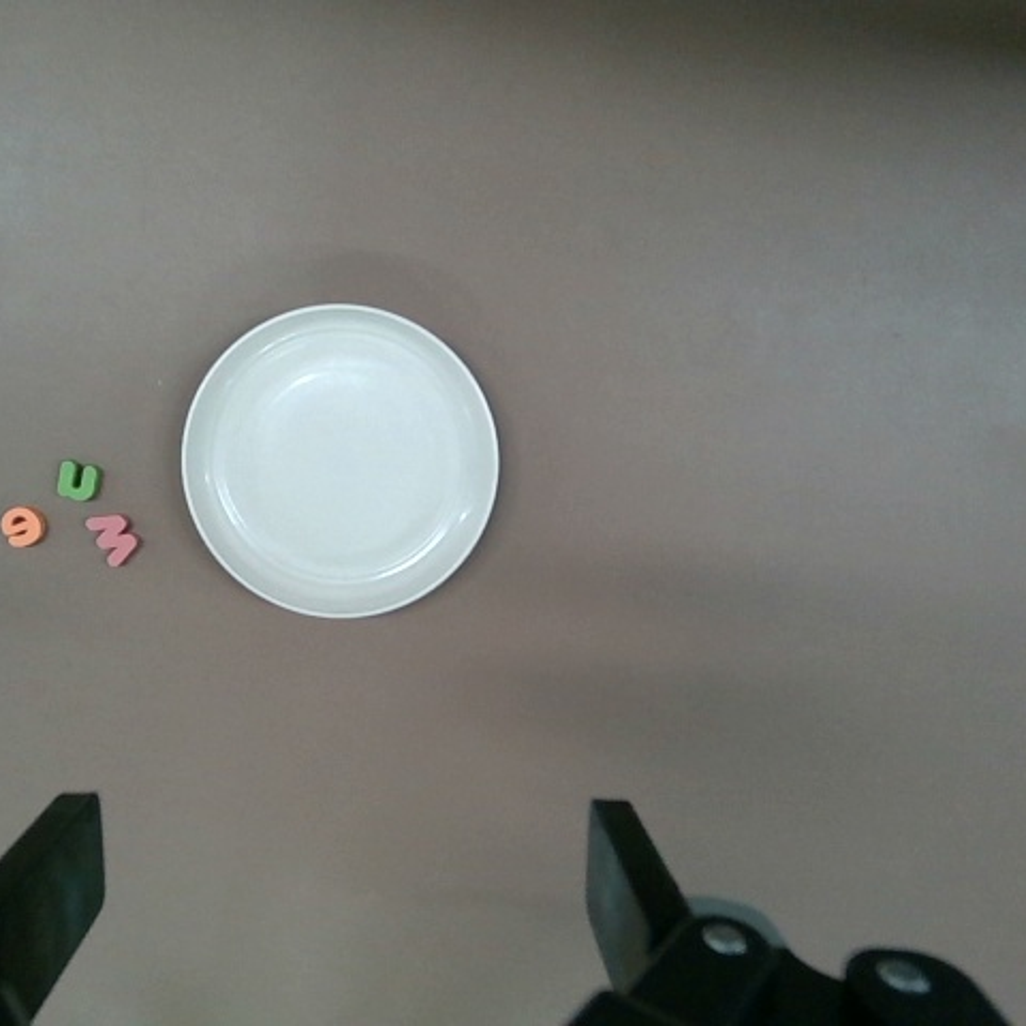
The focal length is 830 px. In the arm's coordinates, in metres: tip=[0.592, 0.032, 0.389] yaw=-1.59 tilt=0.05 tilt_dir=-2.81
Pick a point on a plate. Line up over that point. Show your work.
Plate: at (343, 460)
Spot straight below the gripper: (374, 512)
Error right in the picture ≈ -0.020 m
Error up in the picture ≈ 0.034 m
Picture right, in the arm's axes = (cos(yaw), sin(yaw)) = (cos(-1.59), sin(-1.59)) = (-0.019, -1.000)
Picture up, in the arm's axes = (-sin(yaw), cos(yaw)) = (1.000, -0.019)
Move = error right × picture right + error up × picture up = -0.020 × (-0.019, -1.000) + 0.034 × (1.000, -0.019) = (0.034, 0.019) m
New position = tip + move = (0.592, 0.032) + (0.034, 0.019) = (0.626, 0.051) m
Distance to move = √(0.034² + 0.019²) = 0.039 m
Lined up before moving (within 0.02 m)? 0.039 ≥ 0.02, so no
